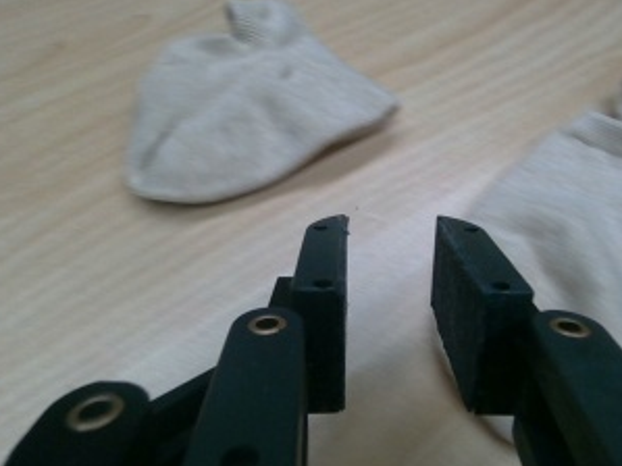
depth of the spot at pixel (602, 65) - 19.7 centimeters.
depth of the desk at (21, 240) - 15.7 centimeters.
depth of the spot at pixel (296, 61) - 17.9 centimeters.
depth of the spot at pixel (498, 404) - 7.6 centimeters.
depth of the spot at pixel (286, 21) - 19.0 centimeters.
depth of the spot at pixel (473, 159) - 16.8 centimeters.
